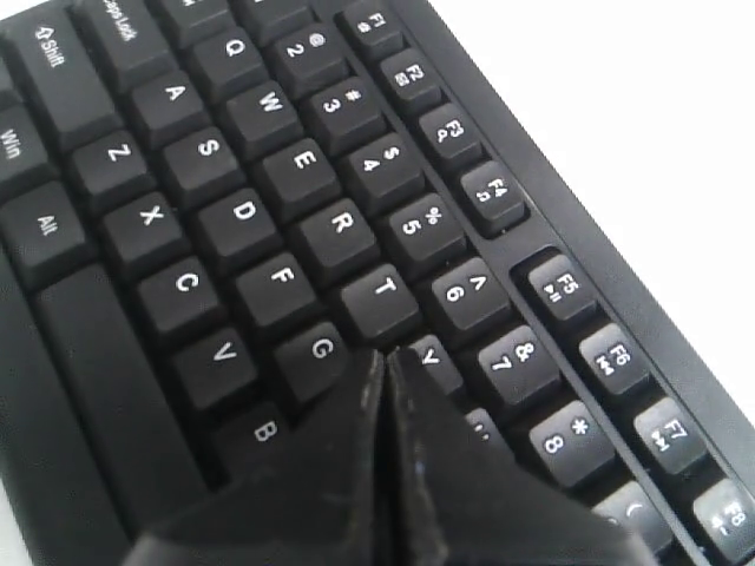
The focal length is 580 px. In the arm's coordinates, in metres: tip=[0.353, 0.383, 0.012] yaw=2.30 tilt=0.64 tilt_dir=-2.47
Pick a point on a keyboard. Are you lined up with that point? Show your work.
Keyboard: at (253, 191)
Spot straight below the gripper: (382, 422)
Gap right in the image: about -0.032 m
Gap up in the image: about 0.053 m
Image right, in the arm's axes = (cos(yaw), sin(yaw)) = (cos(2.30), sin(2.30)) = (-0.666, 0.746)
Image up, in the arm's axes = (-sin(yaw), cos(yaw)) = (-0.746, -0.666)
Move = gap right * image right + gap up * image up = -0.032 * (-0.666, 0.746) + 0.053 * (-0.746, -0.666) = (-0.018, -0.059) m
New position = tip + move = (0.353, 0.383) + (-0.018, -0.059) = (0.335, 0.324) m
Distance to move = sqrt((-0.018)^2 + (-0.059)^2) = 0.062 m
Lined up (within 0.02 m)? 0.062 >= 0.02, so no
